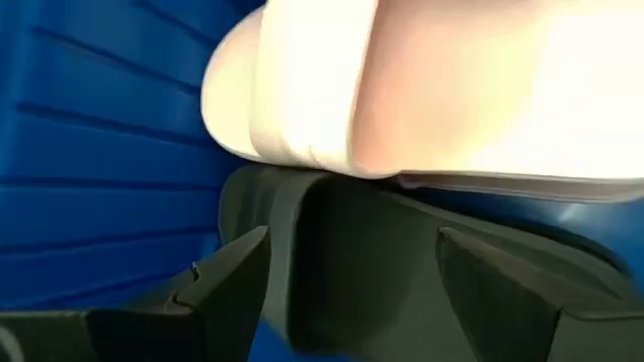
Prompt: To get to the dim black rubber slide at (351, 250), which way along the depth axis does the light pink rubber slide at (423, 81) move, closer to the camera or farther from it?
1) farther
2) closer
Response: 1)

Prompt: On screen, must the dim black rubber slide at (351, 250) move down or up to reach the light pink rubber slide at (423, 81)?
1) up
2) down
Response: 1)

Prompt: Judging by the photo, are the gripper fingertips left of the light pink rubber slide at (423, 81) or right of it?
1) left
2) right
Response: 1)

